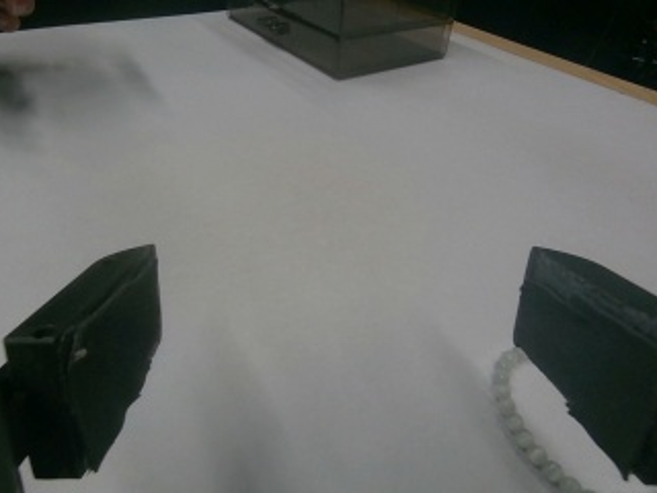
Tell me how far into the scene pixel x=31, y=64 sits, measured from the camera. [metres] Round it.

Roughly 0.39 metres

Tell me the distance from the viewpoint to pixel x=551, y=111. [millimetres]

Roughly 363 millimetres

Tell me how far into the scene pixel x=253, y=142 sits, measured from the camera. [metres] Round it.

Roughly 0.30 metres

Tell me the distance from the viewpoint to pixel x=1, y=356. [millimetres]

Roughly 165 millimetres

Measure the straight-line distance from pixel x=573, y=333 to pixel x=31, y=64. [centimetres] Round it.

Roughly 48 centimetres

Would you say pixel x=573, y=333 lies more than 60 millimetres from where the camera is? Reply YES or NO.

YES

